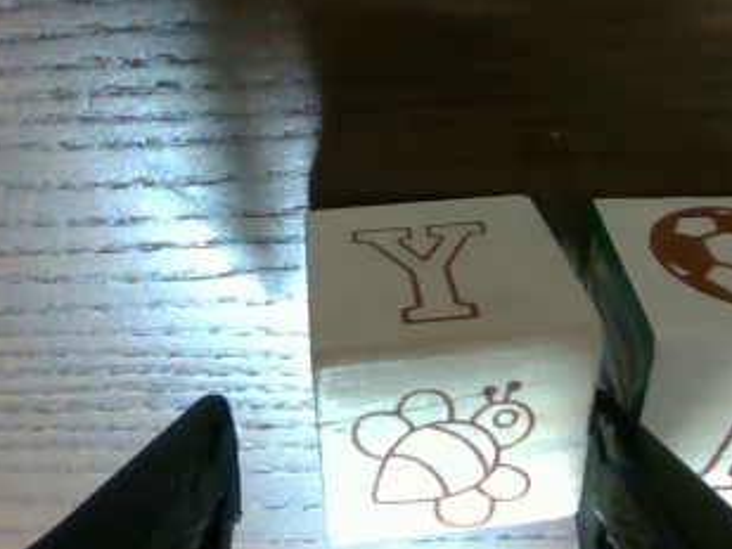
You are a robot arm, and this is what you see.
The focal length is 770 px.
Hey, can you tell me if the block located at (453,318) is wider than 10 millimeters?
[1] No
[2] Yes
2
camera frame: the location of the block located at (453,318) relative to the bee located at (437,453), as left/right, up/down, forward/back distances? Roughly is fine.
right: 2 millimeters, up: 16 millimeters and back: 3 millimeters
